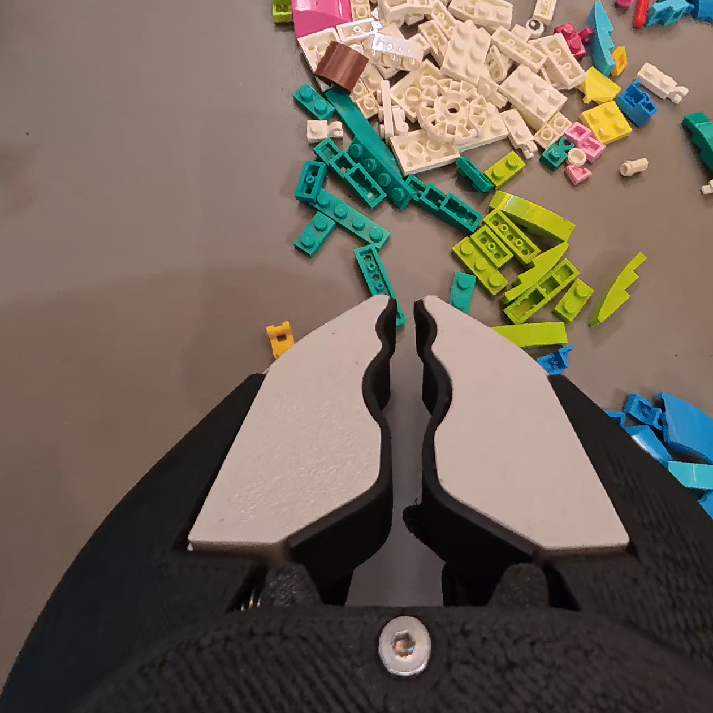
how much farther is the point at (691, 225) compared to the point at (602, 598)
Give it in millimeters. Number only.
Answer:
112
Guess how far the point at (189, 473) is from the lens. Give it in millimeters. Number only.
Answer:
79
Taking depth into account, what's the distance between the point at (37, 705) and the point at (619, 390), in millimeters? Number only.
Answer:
170
